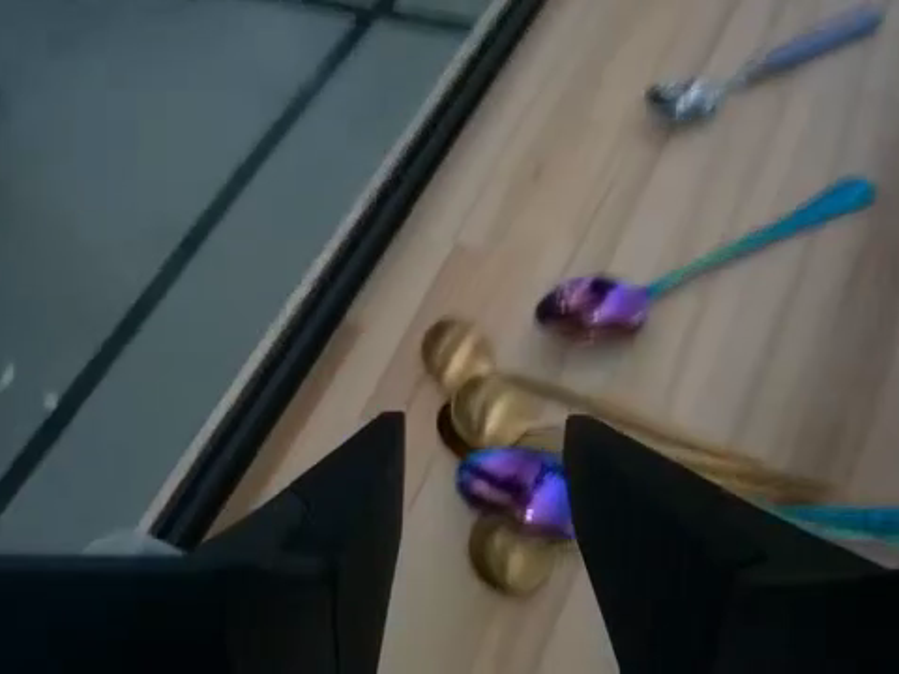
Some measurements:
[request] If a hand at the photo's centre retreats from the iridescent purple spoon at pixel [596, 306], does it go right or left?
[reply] left
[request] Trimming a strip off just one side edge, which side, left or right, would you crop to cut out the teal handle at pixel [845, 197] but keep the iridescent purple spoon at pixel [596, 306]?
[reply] right
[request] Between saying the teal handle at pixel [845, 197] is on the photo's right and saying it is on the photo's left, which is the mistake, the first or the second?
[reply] the second
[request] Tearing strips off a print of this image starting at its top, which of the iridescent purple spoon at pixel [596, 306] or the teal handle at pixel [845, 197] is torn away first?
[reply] the teal handle
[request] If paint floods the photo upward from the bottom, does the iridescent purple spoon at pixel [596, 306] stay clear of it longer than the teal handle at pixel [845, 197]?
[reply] no
